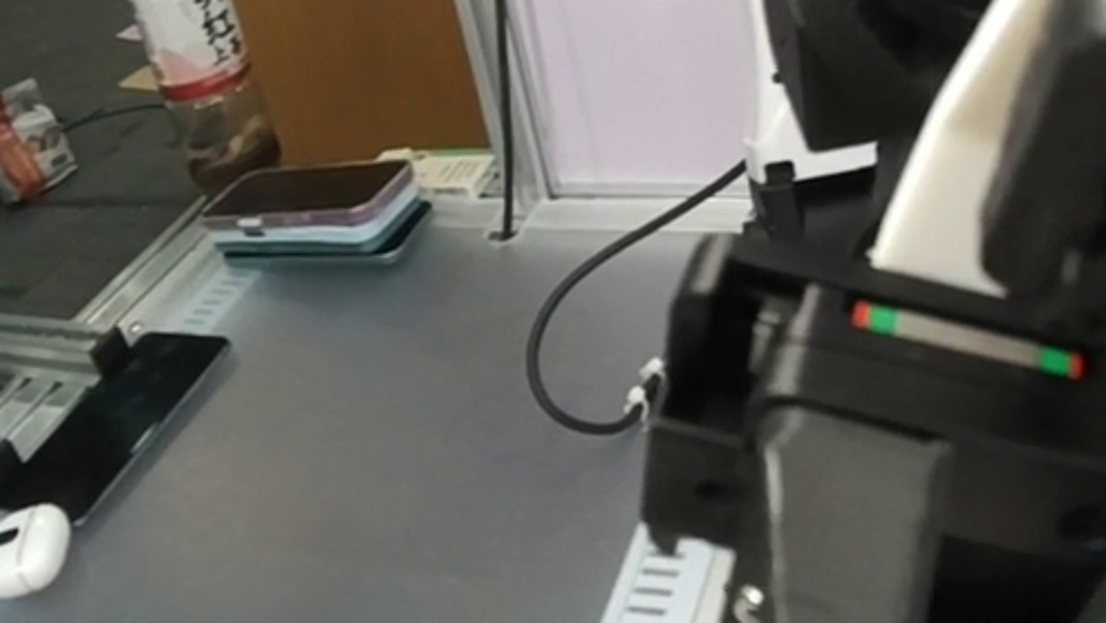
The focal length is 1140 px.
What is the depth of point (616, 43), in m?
0.739
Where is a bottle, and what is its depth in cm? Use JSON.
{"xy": [198, 19], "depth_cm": 79.9}
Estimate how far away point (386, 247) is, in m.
0.744
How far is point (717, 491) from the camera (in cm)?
16.0
